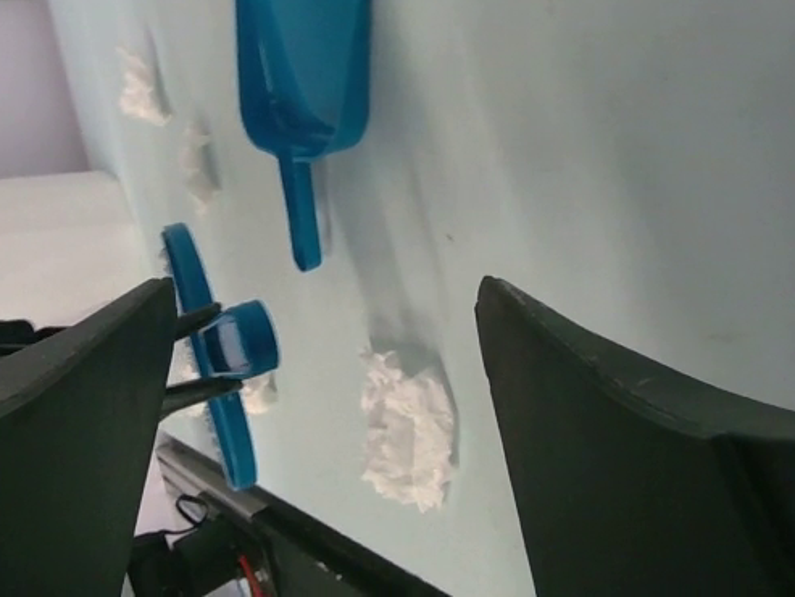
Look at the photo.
Is the narrow blue handle at pixel (297, 178) on the left or right of the gripper as seen in the photo?

left

Please say distance from gripper finger tip until the dustpan at pixel (300, 0).

roughly 247 millimeters

The narrow blue handle at pixel (297, 178): still ahead of the fingertips after they advance 70 millimeters in the direction they face? Write 1 for yes and 0 for no.

1

